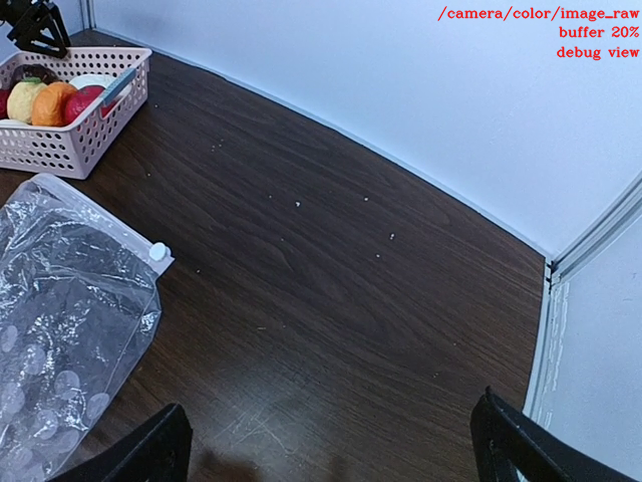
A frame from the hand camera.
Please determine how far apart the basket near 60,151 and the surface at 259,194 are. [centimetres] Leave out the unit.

24.2

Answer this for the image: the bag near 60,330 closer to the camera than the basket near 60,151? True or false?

true

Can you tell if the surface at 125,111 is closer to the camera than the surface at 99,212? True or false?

false

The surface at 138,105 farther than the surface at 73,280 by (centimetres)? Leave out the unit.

18.5

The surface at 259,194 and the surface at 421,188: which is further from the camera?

surface at 421,188

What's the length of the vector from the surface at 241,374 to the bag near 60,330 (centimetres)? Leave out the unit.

17.1

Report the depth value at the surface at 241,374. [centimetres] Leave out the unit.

25.6

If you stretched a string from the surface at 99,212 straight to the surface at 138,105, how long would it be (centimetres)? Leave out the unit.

26.1

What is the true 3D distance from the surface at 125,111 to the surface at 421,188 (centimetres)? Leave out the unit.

42.0

